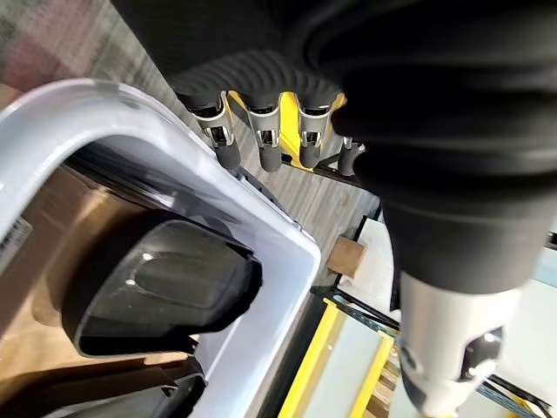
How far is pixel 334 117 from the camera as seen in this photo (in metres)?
0.068

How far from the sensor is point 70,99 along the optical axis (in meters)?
0.137

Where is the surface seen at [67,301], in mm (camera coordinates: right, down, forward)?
(-170, 60, 214)

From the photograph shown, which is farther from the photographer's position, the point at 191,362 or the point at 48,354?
the point at 191,362

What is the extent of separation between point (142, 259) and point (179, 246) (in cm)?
3.9

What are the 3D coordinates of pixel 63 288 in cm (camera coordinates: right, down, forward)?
(-17.4, 5.0, 21.4)

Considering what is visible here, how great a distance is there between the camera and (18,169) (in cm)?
12.4

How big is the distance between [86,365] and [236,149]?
0.260 meters

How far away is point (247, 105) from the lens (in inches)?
5.46

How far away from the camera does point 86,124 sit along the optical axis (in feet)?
0.466

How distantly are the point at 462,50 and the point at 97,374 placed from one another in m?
0.363

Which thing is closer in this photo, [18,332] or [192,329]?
[18,332]

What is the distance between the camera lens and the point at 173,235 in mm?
269

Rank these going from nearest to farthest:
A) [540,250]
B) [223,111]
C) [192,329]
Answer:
[540,250] → [223,111] → [192,329]

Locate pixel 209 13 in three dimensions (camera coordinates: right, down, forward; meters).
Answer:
(-0.017, -0.047, 0.061)

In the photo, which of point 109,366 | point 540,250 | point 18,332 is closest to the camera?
point 540,250

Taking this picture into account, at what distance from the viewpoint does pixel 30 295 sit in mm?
199

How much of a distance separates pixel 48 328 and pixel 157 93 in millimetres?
590

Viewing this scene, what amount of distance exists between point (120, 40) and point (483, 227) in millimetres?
736

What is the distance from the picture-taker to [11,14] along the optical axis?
42.2 cm

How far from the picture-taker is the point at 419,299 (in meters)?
0.067

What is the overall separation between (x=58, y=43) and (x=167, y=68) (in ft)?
2.001

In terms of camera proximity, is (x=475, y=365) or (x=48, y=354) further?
(x=48, y=354)
